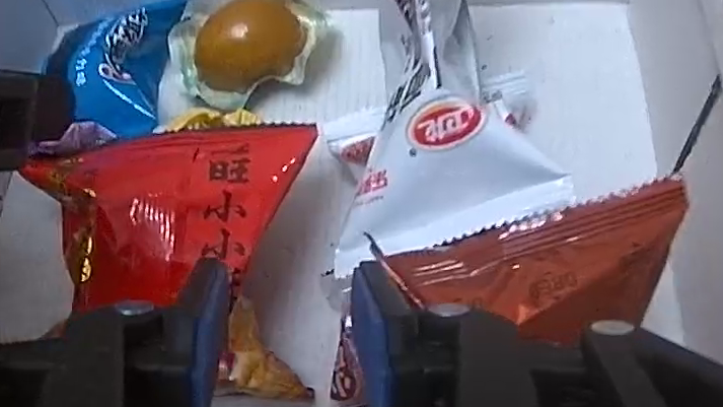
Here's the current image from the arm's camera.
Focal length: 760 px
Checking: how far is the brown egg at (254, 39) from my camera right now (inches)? 11.8 in or so.
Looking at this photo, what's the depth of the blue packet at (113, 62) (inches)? Around 11.5 in.
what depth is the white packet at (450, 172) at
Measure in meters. 0.199 m or so.
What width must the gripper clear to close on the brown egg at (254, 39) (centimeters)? The brown egg at (254, 39): about 4.6 cm.
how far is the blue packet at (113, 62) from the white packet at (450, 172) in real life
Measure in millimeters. Approximately 150 mm.
